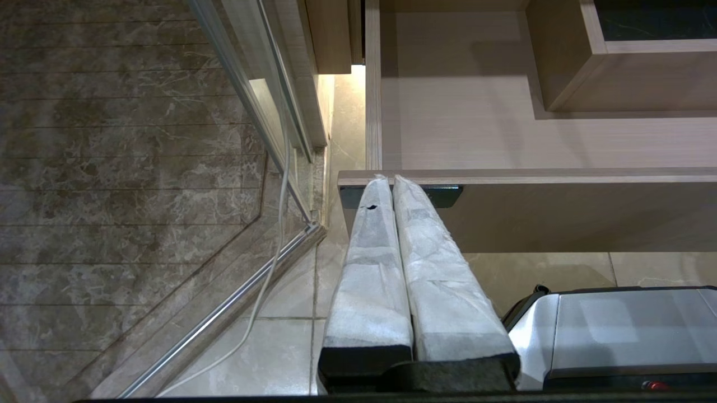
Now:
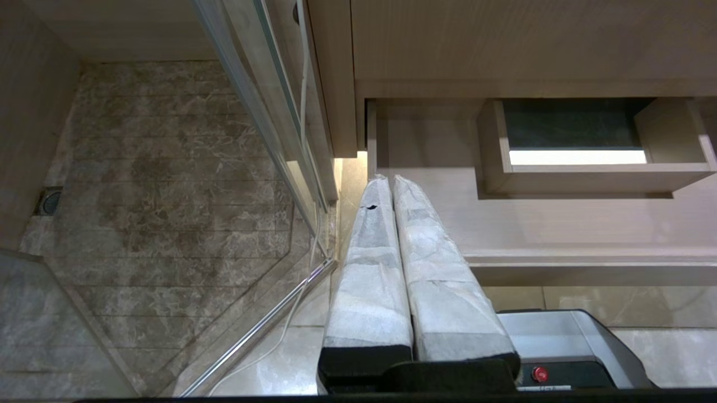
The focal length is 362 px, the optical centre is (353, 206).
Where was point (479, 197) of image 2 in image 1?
[537, 116]
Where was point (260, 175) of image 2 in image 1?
[223, 117]
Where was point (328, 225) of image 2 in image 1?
[313, 179]
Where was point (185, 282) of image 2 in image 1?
[115, 258]
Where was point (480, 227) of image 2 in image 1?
[539, 159]
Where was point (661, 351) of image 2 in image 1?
out of view
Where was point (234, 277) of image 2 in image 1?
[183, 250]
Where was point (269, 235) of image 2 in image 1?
[233, 194]
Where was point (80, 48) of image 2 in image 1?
out of view
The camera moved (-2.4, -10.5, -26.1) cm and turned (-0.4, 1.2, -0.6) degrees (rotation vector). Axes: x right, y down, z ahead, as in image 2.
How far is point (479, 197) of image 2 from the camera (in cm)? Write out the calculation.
Match in image 1: (537, 116)
Lens distortion: small
With the camera's turn undone = (537, 116) rotated by (0.4, -1.2, 0.6) degrees = (529, 116)
Parallax in y = 116 - 197 = -81 px
Pixels from centre = 116 - 206 = -90 px
Depth = (focal length * move down - pixels from centre * move ahead) / parallax = (362 * (-10.5) - (-90) * (-26.1)) / (-81) = (-3801 - 2349) / (-81) = -6150 / (-81) = 75.9 cm
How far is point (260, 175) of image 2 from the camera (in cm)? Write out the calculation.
Match in image 1: (223, 117)
Lens distortion: small
With the camera's turn undone = (223, 117) rotated by (0.4, -1.2, 0.6) degrees = (215, 112)
Parallax in y = 112 - 175 = -63 px
Pixels from centre = 112 - 206 = -94 px
Depth = (focal length * move down - pixels from centre * move ahead) / parallax = (362 * (-10.5) - (-94) * (-26.1)) / (-63) = (-3801 - 2453.4) / (-63) = -6254.4 / (-63) = 99.3 cm
